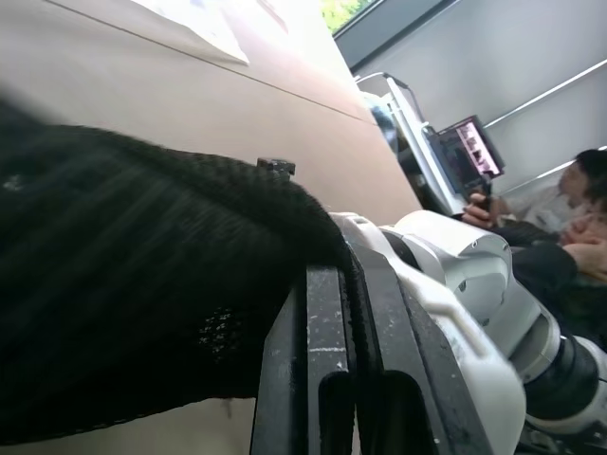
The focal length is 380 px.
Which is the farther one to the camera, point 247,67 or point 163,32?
point 247,67

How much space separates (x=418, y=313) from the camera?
0.212ft

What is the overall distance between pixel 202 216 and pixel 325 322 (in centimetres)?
4.1

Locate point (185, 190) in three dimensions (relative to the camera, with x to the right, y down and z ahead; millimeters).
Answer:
(-25, -8, 79)

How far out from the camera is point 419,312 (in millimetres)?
65

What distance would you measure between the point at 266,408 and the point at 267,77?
1.152ft

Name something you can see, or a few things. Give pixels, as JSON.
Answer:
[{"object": "black weave", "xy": [142, 284]}]

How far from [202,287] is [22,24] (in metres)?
0.166

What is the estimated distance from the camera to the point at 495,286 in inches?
6.86

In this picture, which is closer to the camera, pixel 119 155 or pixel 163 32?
pixel 119 155

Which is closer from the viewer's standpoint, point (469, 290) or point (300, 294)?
point (300, 294)

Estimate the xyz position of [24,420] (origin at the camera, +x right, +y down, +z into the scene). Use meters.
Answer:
(-0.069, 0.047, 0.091)

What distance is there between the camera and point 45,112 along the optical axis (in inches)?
5.91

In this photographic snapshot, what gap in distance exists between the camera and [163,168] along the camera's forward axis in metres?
0.075

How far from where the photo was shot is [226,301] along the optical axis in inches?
2.95

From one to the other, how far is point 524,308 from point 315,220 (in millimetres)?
180

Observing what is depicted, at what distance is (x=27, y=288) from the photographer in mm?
62

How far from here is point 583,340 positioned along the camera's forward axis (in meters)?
0.251
